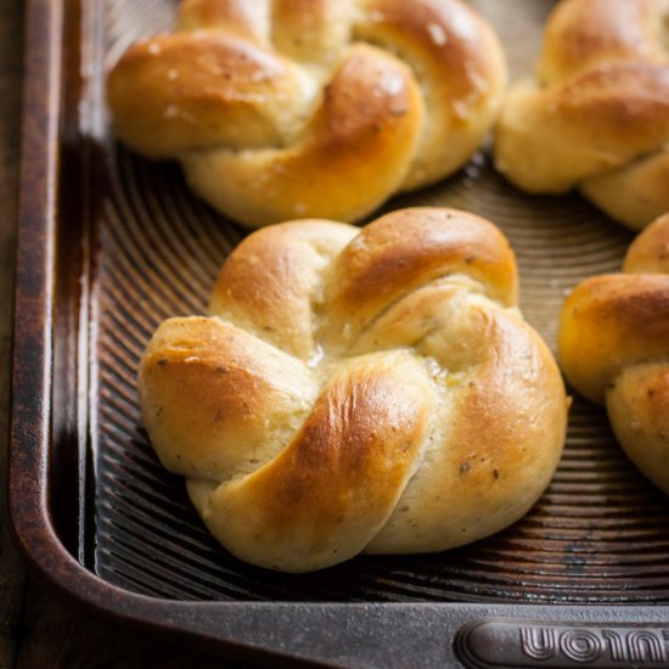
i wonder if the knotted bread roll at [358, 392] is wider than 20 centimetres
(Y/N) N
